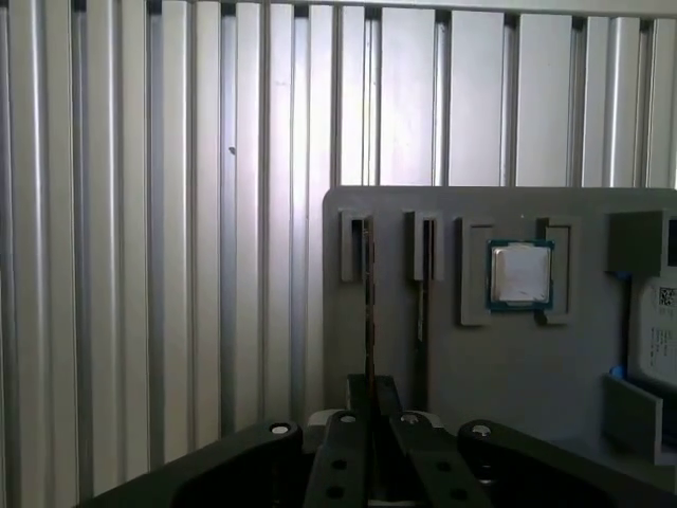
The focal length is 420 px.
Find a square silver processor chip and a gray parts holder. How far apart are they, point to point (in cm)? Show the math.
Square silver processor chip: at (520, 265), depth ≈ 21.9 cm
Gray parts holder: at (527, 370), depth ≈ 23.4 cm
Difference in the image plane ≈ 6.1 cm
Depth difference = 23.4 − 21.9 = 1.5 cm
Distance = √(difference in the image plane² + depth difference²) = √(6.1² + 1.5²) = 6.3 cm
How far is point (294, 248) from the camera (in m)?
0.233
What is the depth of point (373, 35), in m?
0.231
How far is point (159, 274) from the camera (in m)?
0.230
